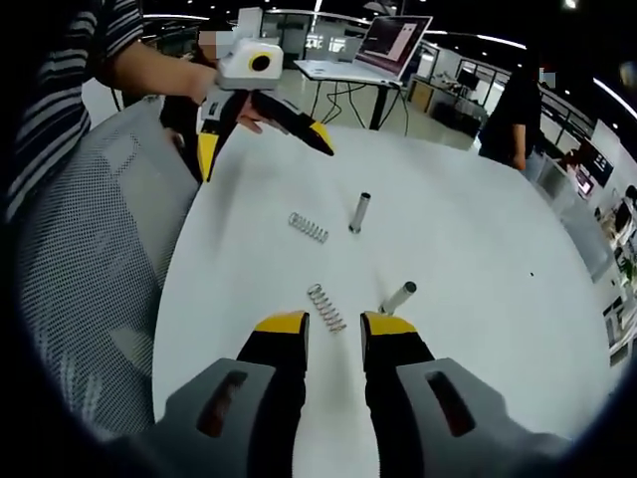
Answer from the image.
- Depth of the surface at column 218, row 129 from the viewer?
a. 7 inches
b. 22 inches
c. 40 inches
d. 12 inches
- a
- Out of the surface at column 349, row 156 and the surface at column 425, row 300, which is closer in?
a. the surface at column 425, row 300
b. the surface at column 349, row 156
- a
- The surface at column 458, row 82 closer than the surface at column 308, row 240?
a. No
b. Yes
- a
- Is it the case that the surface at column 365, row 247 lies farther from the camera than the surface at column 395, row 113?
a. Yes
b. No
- b
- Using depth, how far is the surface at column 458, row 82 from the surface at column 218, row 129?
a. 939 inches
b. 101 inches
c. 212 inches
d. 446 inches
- c
